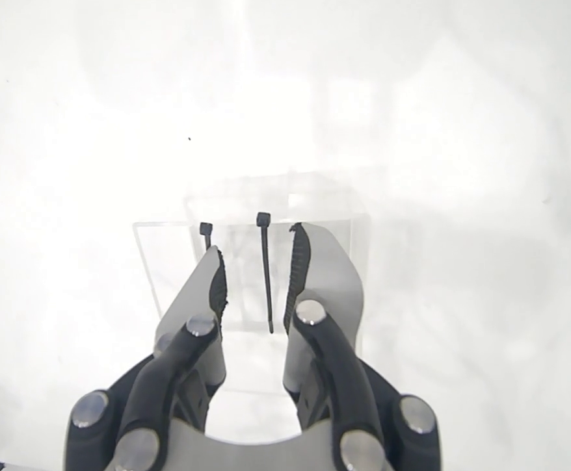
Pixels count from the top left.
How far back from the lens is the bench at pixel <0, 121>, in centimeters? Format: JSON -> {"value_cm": 14.6}
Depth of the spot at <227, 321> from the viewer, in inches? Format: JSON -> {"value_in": 6.9}
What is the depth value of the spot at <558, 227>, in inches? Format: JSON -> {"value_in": 5.1}
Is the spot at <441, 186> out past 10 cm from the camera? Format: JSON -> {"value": true}
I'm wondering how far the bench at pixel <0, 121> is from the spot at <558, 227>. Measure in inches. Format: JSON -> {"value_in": 10.7}
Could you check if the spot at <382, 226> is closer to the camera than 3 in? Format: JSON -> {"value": false}
